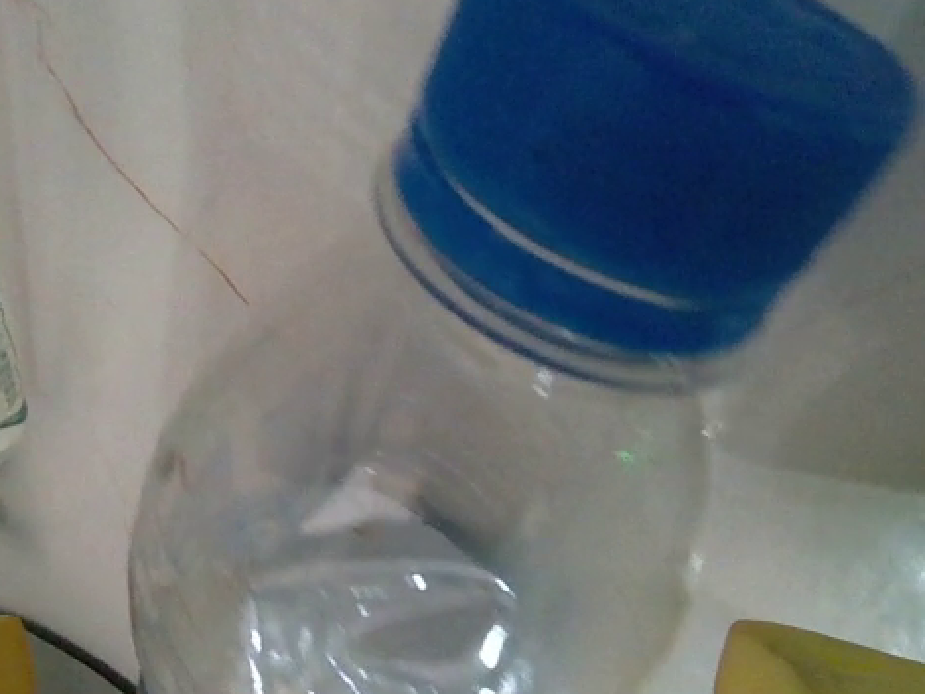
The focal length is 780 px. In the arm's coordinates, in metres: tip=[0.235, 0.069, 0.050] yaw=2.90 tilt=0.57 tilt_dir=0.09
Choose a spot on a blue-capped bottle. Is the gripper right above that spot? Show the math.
Blue-capped bottle: at (501, 415)
Spot straight below the gripper: (479, 506)
Offset right in the image ≈ 0.001 m
Offset up in the image ≈ 0.015 m
Image right, in the arm's axes = (cos(yaw), sin(yaw)) = (cos(2.90), sin(2.90)) = (-0.971, 0.239)
Image up, in the arm's axes = (-sin(yaw), cos(yaw)) = (-0.239, -0.971)
Move = offset right * image right + offset up * image up = 0.001 * (-0.971, 0.239) + 0.015 * (-0.239, -0.971) = (-0.005, -0.014) m
New position = tip + move = (0.235, 0.069) + (-0.005, -0.014) = (0.230, 0.055) m
Distance to move = sqrt((-0.005)^2 + (-0.014)^2) = 0.015 m
Lined up (within 0.02 m)? 0.015 < 0.02, so yes
